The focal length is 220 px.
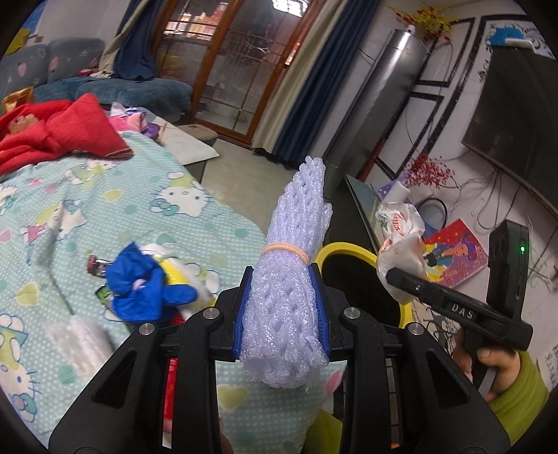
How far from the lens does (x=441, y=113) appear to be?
102.0 cm

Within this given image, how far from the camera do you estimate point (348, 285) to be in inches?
21.55

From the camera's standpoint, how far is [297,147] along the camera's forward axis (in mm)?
2008

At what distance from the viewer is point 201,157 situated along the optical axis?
0.77 metres

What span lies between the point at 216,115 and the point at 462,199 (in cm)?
242.9

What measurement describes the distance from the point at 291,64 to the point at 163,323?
202.2cm

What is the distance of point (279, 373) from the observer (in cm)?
6.5

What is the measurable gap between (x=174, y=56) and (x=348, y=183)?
7.872 feet

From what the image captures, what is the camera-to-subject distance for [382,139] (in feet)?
5.57

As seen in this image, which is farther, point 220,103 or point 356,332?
point 220,103

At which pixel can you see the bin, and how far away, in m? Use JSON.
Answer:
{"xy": [349, 258], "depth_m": 0.513}

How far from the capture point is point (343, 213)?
1187mm

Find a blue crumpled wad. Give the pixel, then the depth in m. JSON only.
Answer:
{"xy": [140, 290], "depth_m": 0.141}

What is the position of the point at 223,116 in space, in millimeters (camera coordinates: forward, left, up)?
(2185, 627, 1211)

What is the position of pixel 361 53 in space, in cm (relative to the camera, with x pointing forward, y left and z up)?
(146.9, -79.7, 161.6)

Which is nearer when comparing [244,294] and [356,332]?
[356,332]

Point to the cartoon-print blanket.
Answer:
[52,217]

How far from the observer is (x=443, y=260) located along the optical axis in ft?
2.35

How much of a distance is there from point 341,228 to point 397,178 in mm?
663

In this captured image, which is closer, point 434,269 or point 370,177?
point 434,269
